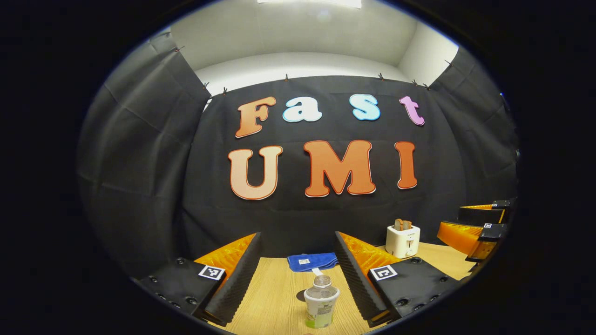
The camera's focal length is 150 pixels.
viewer distance to pixel (266, 157): 722 mm
lens-to-pixel (196, 150) distance: 769 mm
Euclidean distance pixel (304, 157) to pixel (196, 150): 671 mm
estimated depth of pixel (270, 236): 661 mm
pixel (338, 70) depth value: 1031 mm
Euclidean distance pixel (360, 177) to pixel (253, 188): 525 mm
pixel (266, 157) → pixel (270, 236) length: 449 mm
